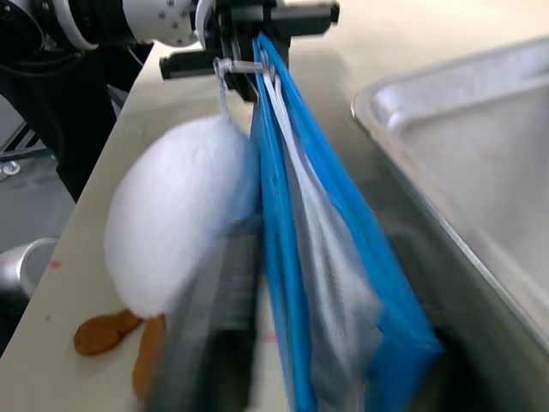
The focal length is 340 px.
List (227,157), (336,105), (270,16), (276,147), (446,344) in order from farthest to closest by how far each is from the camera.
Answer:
(336,105) > (270,16) > (227,157) > (276,147) > (446,344)

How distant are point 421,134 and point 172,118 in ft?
0.652

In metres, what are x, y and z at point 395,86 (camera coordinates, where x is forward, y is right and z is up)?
(0.222, 0.081, 0.077)

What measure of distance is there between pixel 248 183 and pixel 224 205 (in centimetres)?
1.4

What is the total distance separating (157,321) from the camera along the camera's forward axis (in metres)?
0.127

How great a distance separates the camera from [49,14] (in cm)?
25.7

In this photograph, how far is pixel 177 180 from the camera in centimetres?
12.9

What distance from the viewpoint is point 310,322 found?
0.238ft

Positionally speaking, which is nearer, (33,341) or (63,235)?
(33,341)

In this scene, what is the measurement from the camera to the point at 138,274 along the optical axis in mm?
125

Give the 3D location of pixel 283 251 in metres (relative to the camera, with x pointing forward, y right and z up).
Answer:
(0.085, 0.003, -0.012)

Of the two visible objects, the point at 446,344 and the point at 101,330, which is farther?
the point at 101,330

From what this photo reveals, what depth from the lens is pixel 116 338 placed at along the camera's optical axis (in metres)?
0.145

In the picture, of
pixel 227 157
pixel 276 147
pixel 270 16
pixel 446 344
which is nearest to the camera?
pixel 446 344

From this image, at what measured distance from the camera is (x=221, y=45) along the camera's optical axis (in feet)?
0.647

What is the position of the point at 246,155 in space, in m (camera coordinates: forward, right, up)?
(0.139, -0.011, 0.019)

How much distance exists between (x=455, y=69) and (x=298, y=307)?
0.225 metres

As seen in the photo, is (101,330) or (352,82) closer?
(101,330)

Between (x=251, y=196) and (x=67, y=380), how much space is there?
108 millimetres

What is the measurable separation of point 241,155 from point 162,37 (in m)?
0.204

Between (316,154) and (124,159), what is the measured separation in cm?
20.1

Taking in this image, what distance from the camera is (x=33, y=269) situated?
330 millimetres

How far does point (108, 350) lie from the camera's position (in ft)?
0.474
